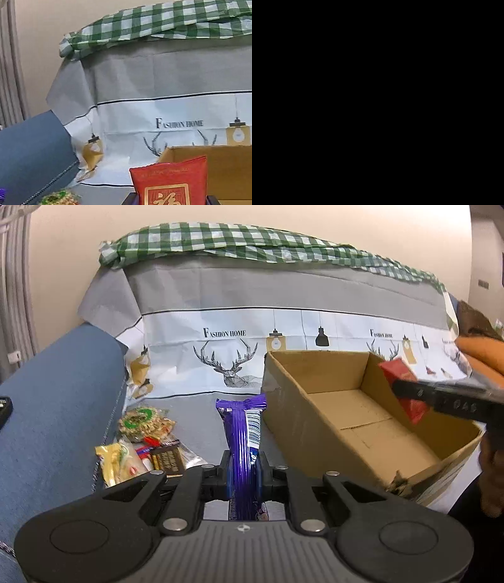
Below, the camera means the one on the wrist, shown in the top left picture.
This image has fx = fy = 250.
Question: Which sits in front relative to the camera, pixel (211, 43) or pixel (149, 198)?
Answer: pixel (149, 198)

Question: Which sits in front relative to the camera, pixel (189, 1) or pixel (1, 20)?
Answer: pixel (189, 1)

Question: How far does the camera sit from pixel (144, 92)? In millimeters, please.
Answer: 714

